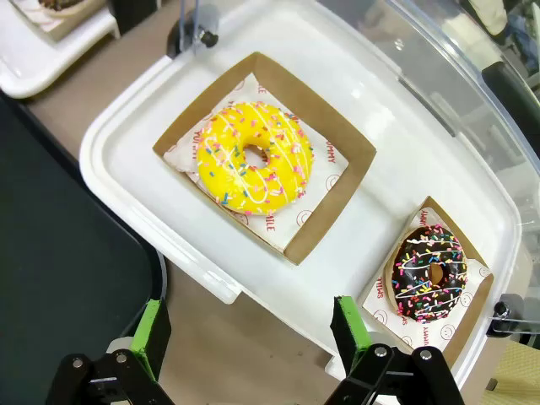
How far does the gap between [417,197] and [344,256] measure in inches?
4.33

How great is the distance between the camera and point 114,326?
0.21 metres

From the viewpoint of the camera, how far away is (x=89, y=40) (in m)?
0.22

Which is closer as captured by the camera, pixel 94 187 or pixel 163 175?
pixel 94 187

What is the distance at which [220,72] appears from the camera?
27.2 cm

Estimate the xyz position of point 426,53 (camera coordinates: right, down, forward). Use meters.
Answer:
(0.161, -0.160, 0.258)

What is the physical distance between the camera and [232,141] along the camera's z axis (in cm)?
22.0

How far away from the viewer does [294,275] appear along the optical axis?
252 millimetres

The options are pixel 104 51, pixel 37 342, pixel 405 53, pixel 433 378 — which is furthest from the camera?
pixel 405 53

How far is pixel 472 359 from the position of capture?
0.26m

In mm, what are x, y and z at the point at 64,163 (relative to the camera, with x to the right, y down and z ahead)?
(-180, -40, 223)

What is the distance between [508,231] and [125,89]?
483 mm

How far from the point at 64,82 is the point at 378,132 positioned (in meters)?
0.33

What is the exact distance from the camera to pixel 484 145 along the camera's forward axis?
0.29 meters

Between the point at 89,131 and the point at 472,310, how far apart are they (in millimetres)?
406

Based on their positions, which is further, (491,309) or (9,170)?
(491,309)

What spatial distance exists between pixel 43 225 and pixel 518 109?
330mm

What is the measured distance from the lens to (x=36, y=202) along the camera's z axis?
21.4 centimetres

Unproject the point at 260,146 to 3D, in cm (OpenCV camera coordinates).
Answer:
(-0.8, -4.9, 23.5)

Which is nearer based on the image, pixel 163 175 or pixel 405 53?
pixel 163 175

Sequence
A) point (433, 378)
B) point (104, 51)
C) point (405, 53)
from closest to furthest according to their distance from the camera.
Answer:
point (433, 378), point (104, 51), point (405, 53)

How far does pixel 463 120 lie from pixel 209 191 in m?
0.29

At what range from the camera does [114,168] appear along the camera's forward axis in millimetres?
225
